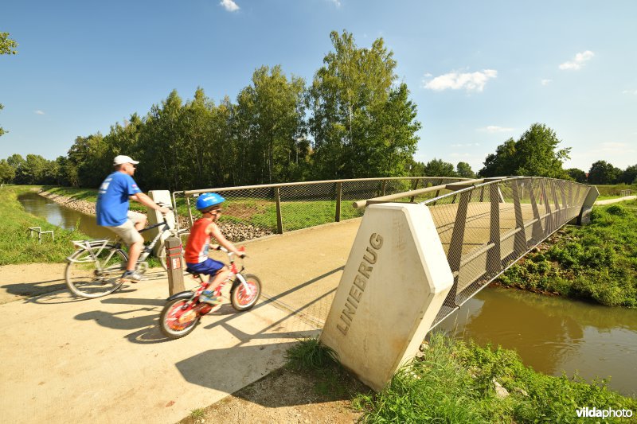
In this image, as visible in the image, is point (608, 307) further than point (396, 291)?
Yes

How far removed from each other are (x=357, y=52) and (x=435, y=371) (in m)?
24.3

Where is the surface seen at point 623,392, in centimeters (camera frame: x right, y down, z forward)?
(402, 238, 375)

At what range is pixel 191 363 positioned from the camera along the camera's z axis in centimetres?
238

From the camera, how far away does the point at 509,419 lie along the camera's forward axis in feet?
7.17

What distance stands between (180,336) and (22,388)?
1.08m

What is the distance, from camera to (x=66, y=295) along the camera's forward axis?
12.0 feet

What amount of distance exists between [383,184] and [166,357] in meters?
8.47

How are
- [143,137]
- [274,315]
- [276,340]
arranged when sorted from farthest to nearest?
1. [143,137]
2. [274,315]
3. [276,340]

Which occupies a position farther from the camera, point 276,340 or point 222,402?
point 276,340

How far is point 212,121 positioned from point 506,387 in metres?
33.4

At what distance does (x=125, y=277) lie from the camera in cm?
359

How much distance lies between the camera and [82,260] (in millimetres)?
3582

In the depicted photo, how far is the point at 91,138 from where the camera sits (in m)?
60.1

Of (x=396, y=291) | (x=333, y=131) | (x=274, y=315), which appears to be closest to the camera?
(x=396, y=291)

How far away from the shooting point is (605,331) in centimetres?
570

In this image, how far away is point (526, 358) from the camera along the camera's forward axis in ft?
15.0

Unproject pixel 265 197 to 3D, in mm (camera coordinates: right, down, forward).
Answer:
(-1669, -452, 8984)

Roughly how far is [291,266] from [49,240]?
5.85m

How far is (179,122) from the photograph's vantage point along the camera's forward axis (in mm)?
31719

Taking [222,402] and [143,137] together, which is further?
[143,137]

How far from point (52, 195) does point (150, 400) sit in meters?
70.1

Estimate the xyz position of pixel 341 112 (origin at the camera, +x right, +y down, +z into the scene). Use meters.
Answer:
(1.94, -8.21, 23.50)
